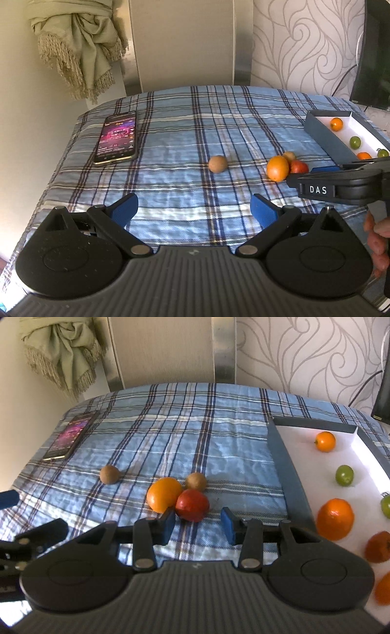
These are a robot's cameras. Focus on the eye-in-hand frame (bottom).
The red fruit at (192,505) has a width of 3.0 centimeters.
Of the lone brown fruit at (109,474) and the red fruit at (192,505), the lower depth value goes to the red fruit.
The phone at (69,436) sits 29.7 centimeters from the camera.
Measured point to point, the phone at (69,436) and the lone brown fruit at (109,474) are 19.4 centimeters apart.
